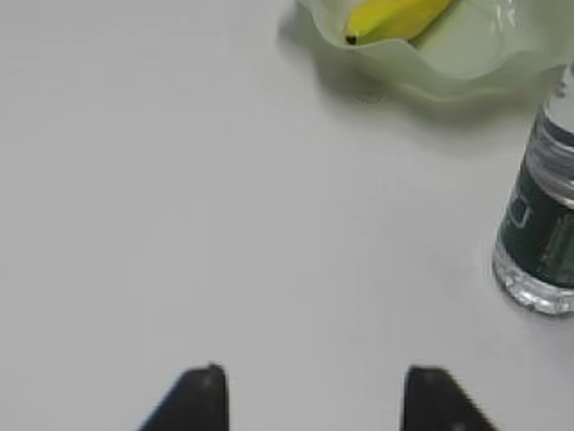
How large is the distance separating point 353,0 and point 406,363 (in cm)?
28.6

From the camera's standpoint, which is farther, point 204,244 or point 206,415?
point 204,244

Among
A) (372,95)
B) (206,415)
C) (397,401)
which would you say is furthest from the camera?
(372,95)

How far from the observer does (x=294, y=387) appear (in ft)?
1.327

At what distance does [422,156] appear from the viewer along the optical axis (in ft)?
1.665

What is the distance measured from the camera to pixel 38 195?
1.558 ft

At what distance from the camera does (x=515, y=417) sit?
39.9cm

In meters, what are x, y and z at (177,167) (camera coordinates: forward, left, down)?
(0.493, 0.061, -0.027)

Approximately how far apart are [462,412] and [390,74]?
0.430m

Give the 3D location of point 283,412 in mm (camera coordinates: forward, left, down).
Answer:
(395, 2, 88)

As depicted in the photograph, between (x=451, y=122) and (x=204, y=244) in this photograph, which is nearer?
(x=204, y=244)

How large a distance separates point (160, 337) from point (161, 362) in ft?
0.045

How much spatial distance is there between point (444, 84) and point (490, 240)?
0.096 metres

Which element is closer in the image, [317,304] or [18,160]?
[317,304]

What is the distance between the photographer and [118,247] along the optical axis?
454mm

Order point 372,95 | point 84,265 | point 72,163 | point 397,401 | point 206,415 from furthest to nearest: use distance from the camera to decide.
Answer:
point 372,95 → point 72,163 → point 84,265 → point 397,401 → point 206,415

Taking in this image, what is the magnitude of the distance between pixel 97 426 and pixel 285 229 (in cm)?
14.1

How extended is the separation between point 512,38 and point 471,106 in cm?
7.8

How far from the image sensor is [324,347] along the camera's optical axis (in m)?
0.419

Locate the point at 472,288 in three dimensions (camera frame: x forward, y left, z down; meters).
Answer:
(0.445, -0.094, 0.037)

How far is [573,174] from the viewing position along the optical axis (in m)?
0.368

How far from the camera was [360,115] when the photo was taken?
529mm

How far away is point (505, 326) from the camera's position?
43.1cm
